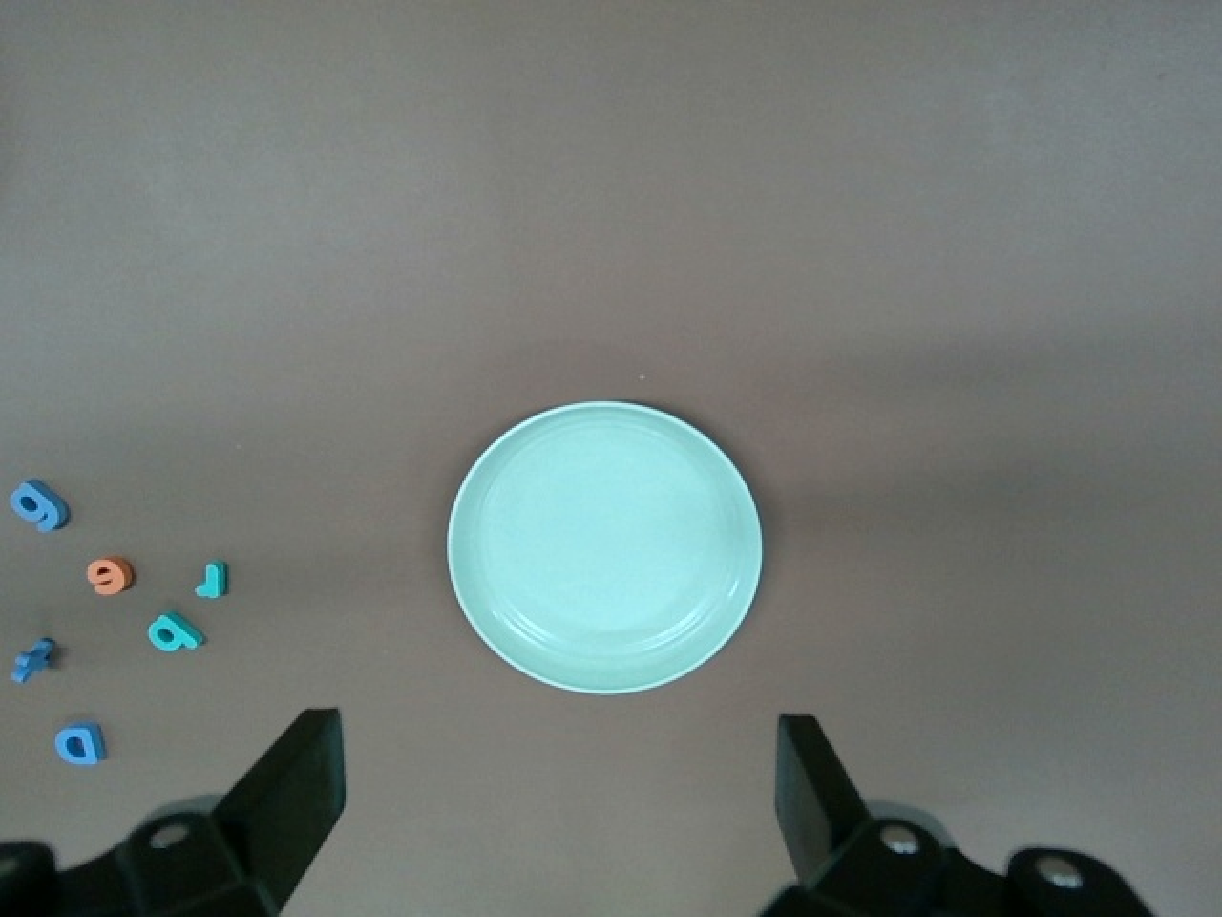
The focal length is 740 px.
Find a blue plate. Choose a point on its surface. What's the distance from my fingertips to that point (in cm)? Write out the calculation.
Where the fingertips would meet: pixel (566, 730), depth ≈ 16.4 cm
Blue plate: pixel (608, 543), depth ≈ 48.7 cm
Forward = object depth − fingertip depth = 48.7 − 16.4 = 32.3 cm
Right of the fingertips ≈ 0.6 cm
Down from the fingertips ≈ -0.6 cm
Total distance = √(forward² + right² + down²) = √(32.3² + 0.6² + (-0.6)²) = 32.3 cm
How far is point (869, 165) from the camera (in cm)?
42.1
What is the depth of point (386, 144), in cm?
42.6
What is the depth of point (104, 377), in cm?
46.9
